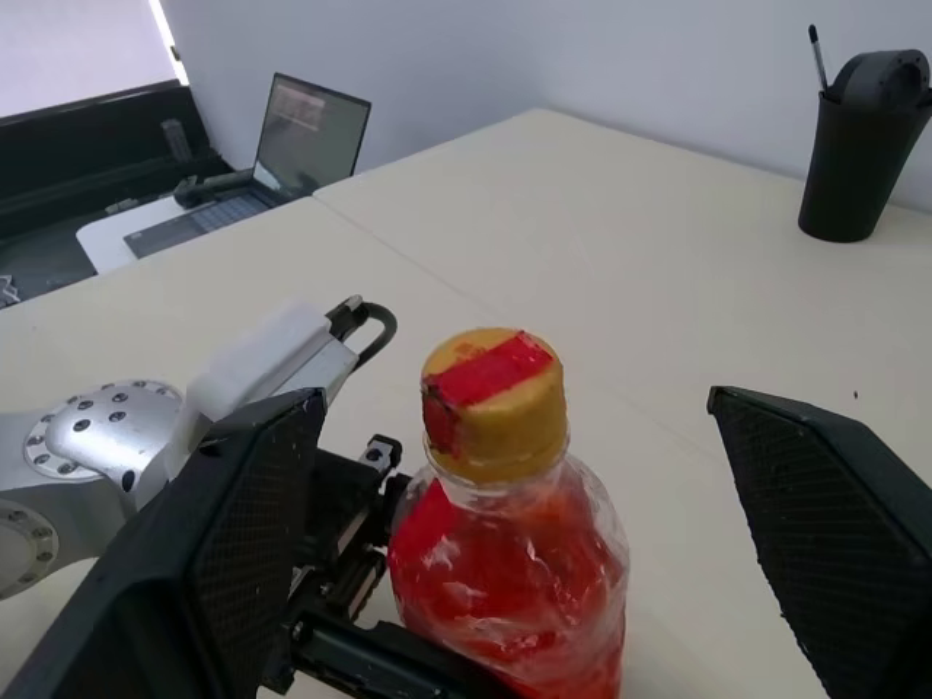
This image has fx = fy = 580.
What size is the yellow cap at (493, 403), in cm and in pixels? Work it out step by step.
Physical size ≈ 3.1 cm
Edges: (487, 330), (501, 481)
Apparent size = √((501 - 487)² + (481 - 330)²) = 152 px
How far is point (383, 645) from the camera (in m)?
0.155
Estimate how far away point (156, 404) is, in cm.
22.7
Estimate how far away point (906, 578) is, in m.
0.060
